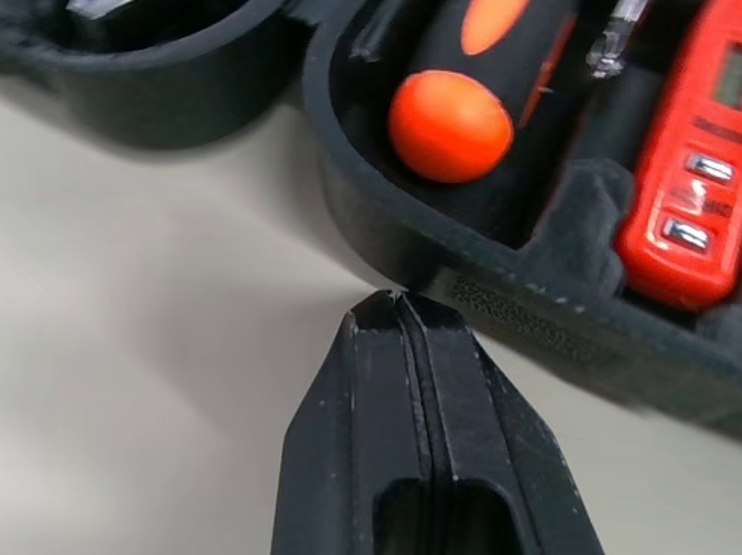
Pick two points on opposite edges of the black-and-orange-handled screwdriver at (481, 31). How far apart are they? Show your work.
True span ≈ 2.2 cm
Edges: (438, 10), (551, 67)
Span in the image = sqrt((551 - 438)^2 + (67 - 10)^2) = 127 px
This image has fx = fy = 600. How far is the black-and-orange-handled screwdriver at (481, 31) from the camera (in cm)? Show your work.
Depth = focal length * true span / span in the image = 600 * 2.2 / 127 = 10.4 cm
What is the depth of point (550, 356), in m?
0.096
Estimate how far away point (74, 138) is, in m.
0.118
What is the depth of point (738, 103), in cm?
9.8
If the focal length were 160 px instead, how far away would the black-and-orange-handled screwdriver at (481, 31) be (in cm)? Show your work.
Depth = focal length * true span / span in the image = 160 * 2.2 / 127 = 2.8 cm
